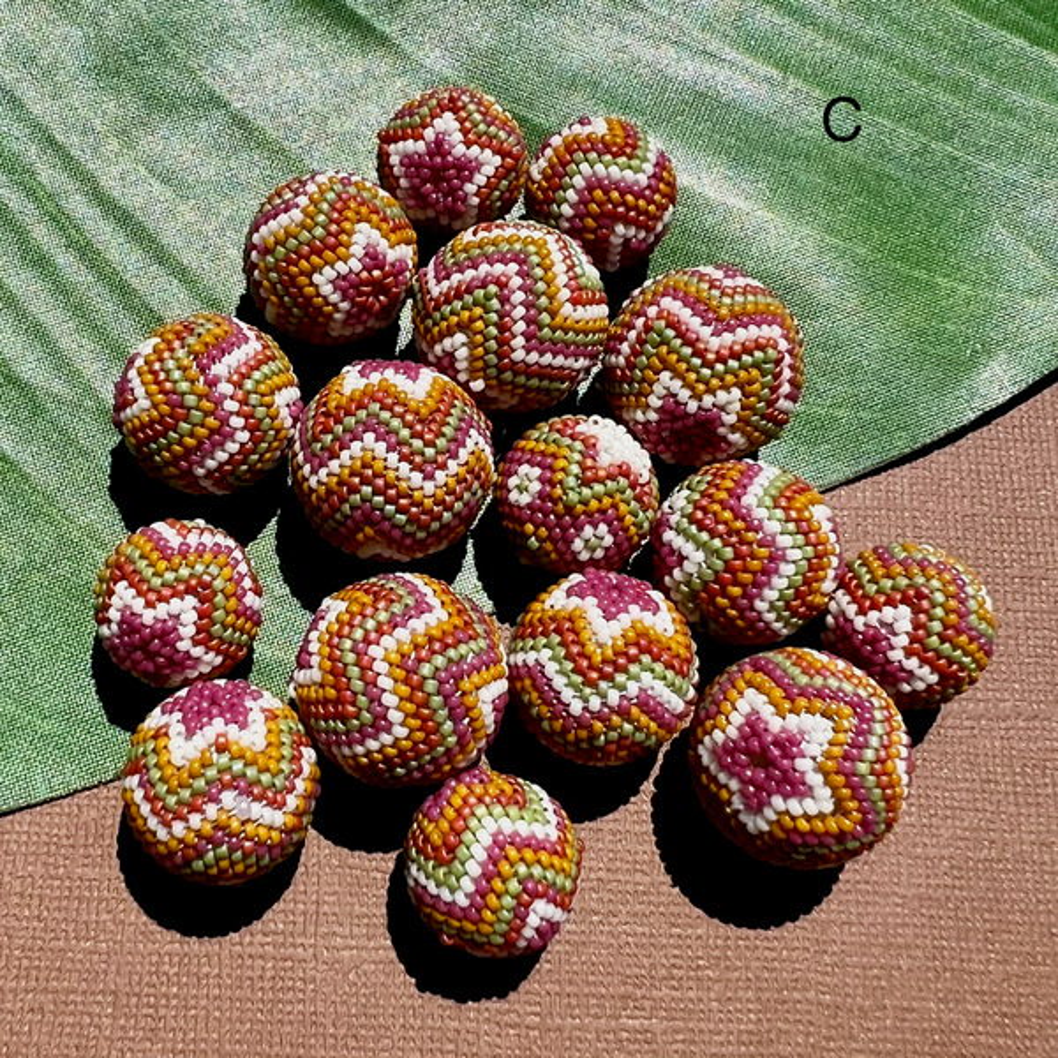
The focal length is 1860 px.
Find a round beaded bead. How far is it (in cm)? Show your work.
Location: (799, 757)
Edge pixels: (713, 685), (887, 831)
Apparent size = sqrt((887 - 713)^2 + (831 - 685)^2) = 227 px
Real size ≈ 2.3 cm
Depth = focal length * real size / apparent size = 1860 * 2.3 / 227 = 18.8 cm
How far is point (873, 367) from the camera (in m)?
0.213
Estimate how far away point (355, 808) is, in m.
0.200
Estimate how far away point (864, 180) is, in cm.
21.8
